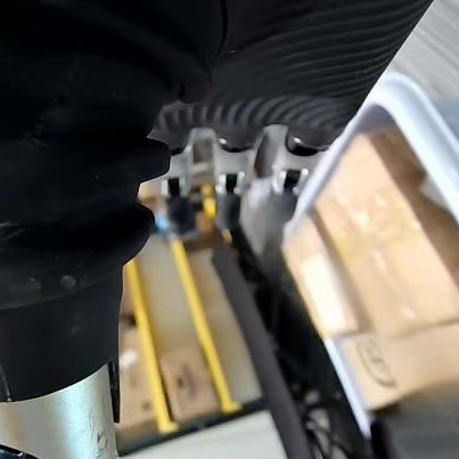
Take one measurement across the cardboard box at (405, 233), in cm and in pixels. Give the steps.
Physical size ≈ 12.8 cm
Edges: (345, 268), (446, 210)
Apparent size = √((446 − 345)² + (268 − 210)²) = 116 px
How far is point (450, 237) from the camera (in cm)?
31.8
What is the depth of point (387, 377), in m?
0.412
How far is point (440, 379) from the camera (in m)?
0.328
